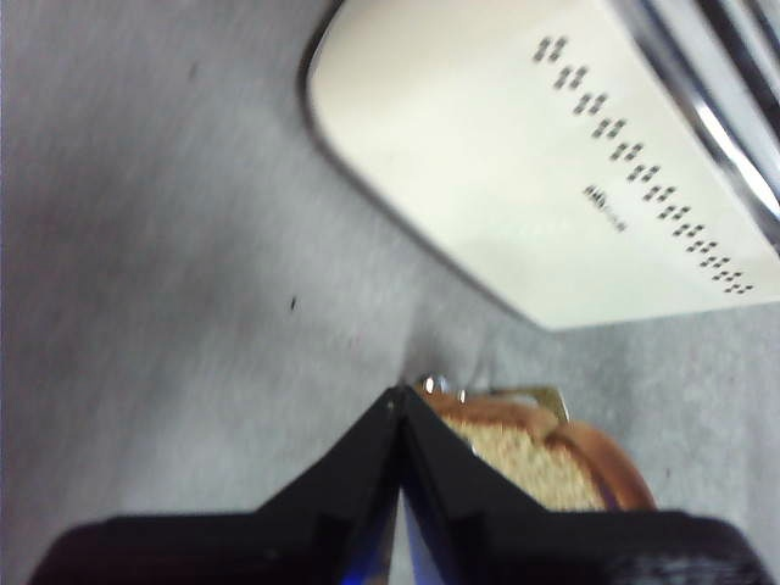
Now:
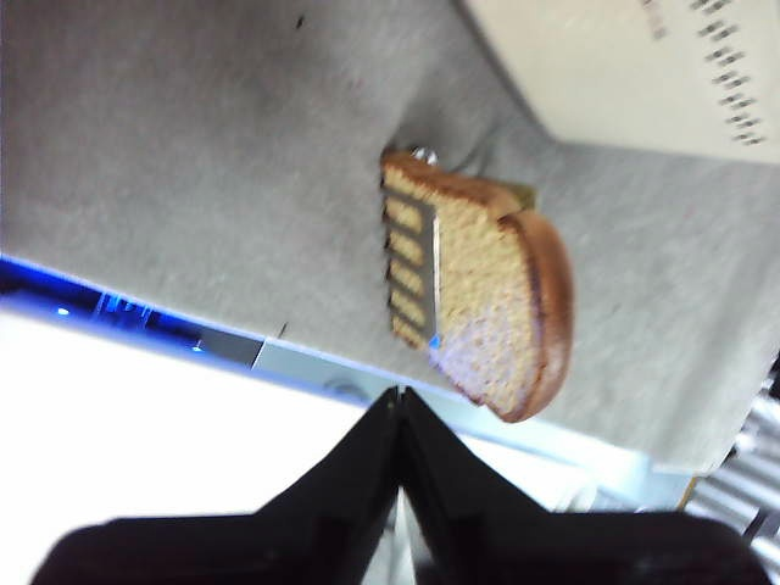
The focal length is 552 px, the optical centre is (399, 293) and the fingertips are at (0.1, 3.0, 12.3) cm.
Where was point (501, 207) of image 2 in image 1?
[541, 425]
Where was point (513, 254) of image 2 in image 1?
[573, 473]
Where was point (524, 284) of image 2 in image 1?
[597, 503]
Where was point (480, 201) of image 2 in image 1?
[517, 424]
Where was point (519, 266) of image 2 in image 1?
[584, 485]
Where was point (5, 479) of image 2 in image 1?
out of view
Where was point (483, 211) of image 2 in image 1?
[523, 433]
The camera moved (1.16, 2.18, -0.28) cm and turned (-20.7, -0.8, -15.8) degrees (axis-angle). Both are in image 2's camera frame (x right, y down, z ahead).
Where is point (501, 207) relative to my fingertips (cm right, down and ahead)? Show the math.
Same point in image 1: (541, 425)
Lens distortion: small
Corrected for the turn = (541, 425) rotated by (20.7, 0.8, 15.8) degrees = (532, 259)
Disparity in y = 259 − 207 = 52 px
Pixels from centre = 259 − 293 = -34 px
Depth = (focal length × move down − pixels from centre × move ahead) ÷ disparity = (552 × 2.18 − (-34) × (-0.28)) ÷ 52 = (1203.36 − 9.52) ÷ 52 = 1193.84 ÷ 52 = 23.0 cm
Right of the camera = (x − centre x) × depth ÷ focal length = (501 − 399) × 23.0 ÷ 552 = 4.2 cm
Down from the camera = (y − centre y) × depth ÷ focal length = (207 − 293) × 23.0 ÷ 552 = -3.6 cm
Offset = (right, down, depth) − fingertips = (4.2, -3.6, 23.0) − (0.1, 3.0, 12.3) = (4.1, -6.6, 10.7) cm
If I closed now, would that point be between the fingertips? no
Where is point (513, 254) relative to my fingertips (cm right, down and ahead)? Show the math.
Same point in image 1: (573, 473)
Lens distortion: small
Corrected for the turn = (573, 473) rotated by (20.7, 0.8, 15.8) degrees = (545, 309)
Disparity in y = 309 − 254 = 55 px
Pixels from centre = 309 − 293 = 16 px
Depth = (focal length × move down − pixels from centre × move ahead) ÷ disparity = (552 × 2.18 − 16 × (-0.28)) ÷ 55 = (1203.36 − (-4.48)) ÷ 55 = 1207.84 ÷ 55 = 22.0 cm
Right of the camera = (x − centre x) × depth ÷ focal length = (513 − 399) × 22.0 ÷ 552 = 4.5 cm
Down from the camera = (y − centre y) × depth ÷ focal length = (254 − 293) × 22.0 ÷ 552 = -1.6 cm
Offset = (right, down, depth) − fingertips = (4.5, -1.6, 22.0) − (0.1, 3.0, 12.3) = (4.4, -4.6, 9.7) cm
If I closed now, would that point be between the fingertips? no
